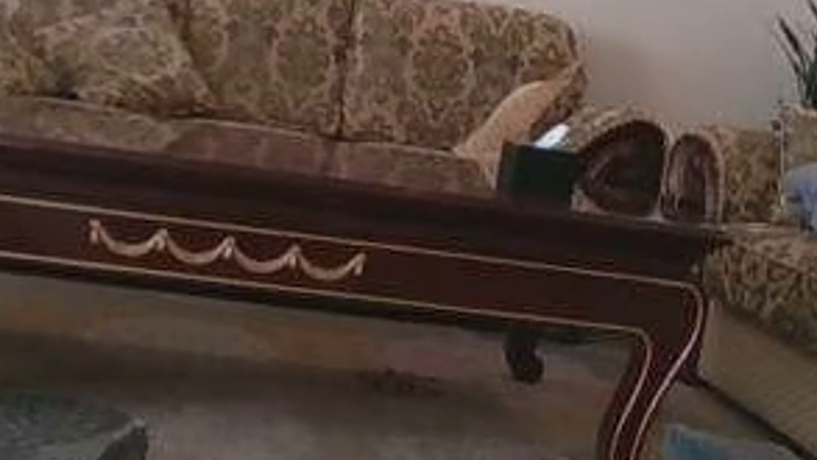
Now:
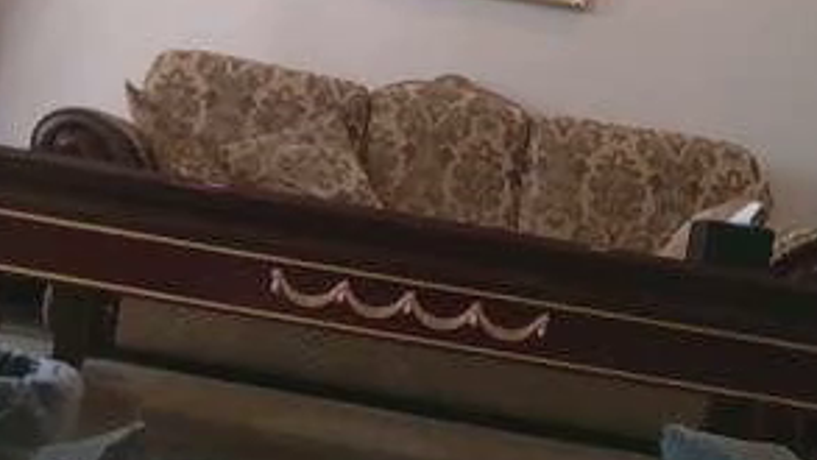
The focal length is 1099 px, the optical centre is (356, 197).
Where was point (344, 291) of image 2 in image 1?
[164, 239]
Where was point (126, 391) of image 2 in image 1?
out of view
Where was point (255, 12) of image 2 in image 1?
out of view
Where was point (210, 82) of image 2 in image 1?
out of view
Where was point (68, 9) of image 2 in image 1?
out of view
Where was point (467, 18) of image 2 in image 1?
out of view
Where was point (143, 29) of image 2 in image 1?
out of view
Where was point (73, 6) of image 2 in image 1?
out of view
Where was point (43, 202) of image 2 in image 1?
out of view
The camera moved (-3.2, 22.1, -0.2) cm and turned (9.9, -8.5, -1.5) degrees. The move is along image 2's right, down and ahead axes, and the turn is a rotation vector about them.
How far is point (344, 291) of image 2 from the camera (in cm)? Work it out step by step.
Same point in image 1: (164, 239)
Lens distortion: small
With the camera's turn undone = (164, 239) rotated by (-9.9, 8.5, 1.5) degrees = (323, 428)
Shift in y = 428 - 291 = 137 px
Pixels from centre = 428 - 197 = 231 px
Depth = (focal length · move down - pixels from centre · move ahead) / shift = (1099 · 22.1 - 231 · (-0.2)) / 137 = (24287.9 - (-46.2)) / 137 = 24334.1 / 137 = 177.6 cm
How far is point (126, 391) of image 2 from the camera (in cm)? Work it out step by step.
Same point in image 1: out of view, so can't triangulate
Estimated depth ≈ 257.5 cm
